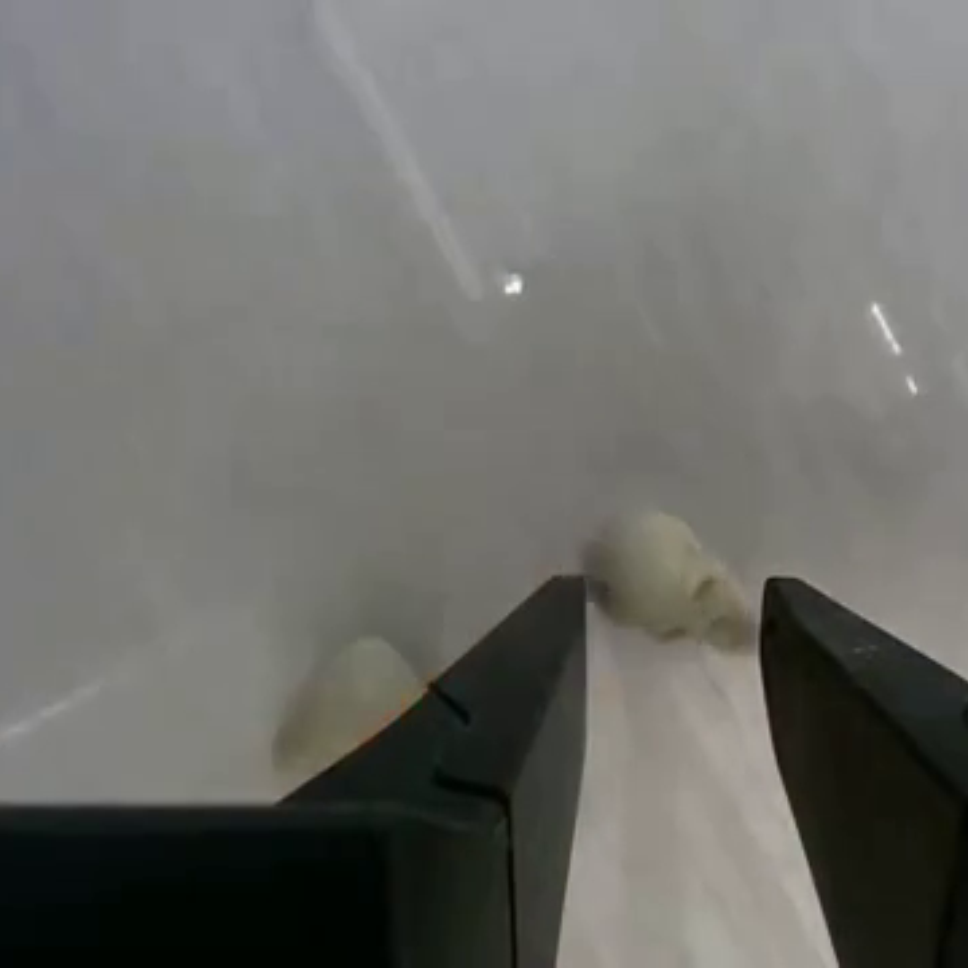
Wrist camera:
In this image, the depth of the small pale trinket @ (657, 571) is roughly 0.12 m.
